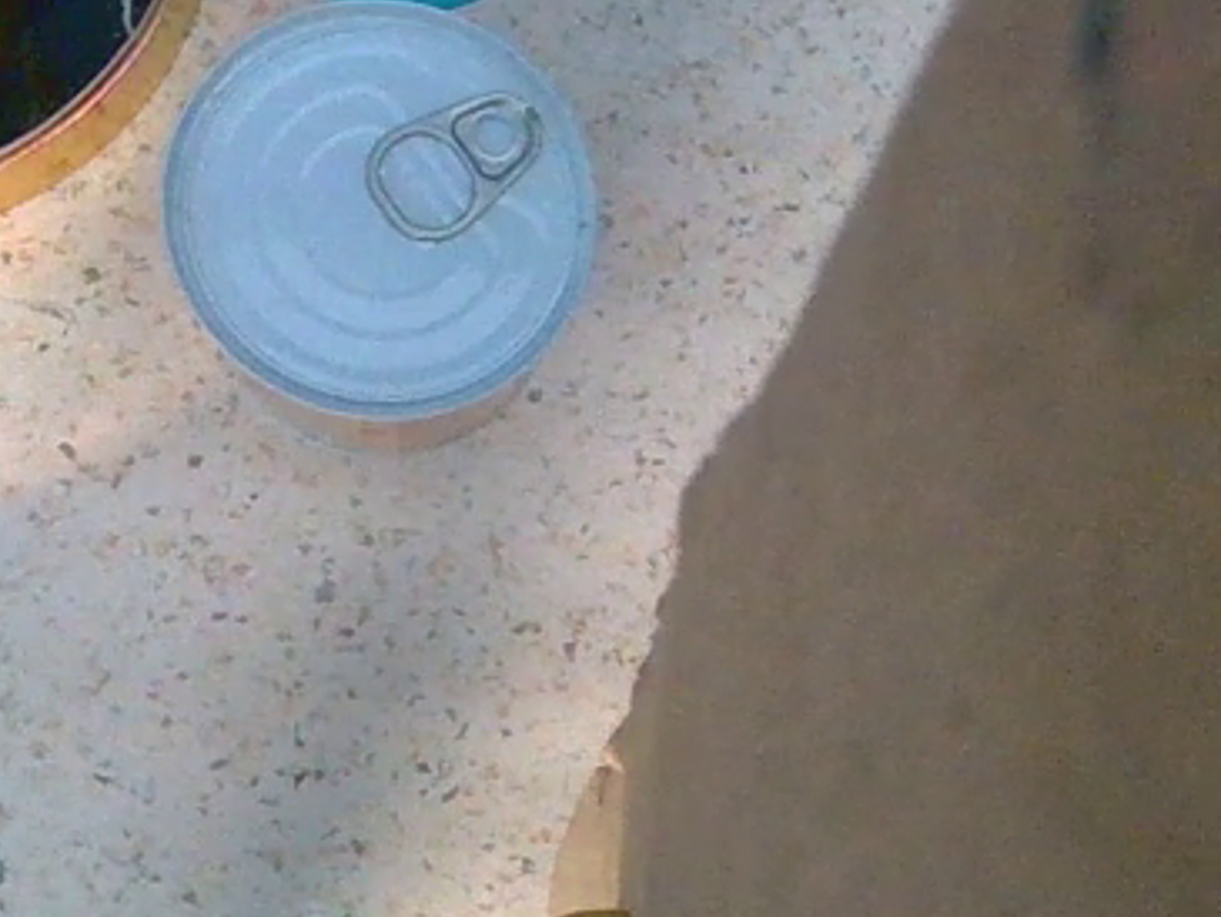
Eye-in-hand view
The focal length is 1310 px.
**Question:** Can the hand, opened 0.1 m, get around the tin can at (379, 175)? (Y/N)
**Answer:** Y

**Question:** How far does the camera sit from the tin can at (379, 175)? Measure in m. Digits only.
**Answer:** 0.23

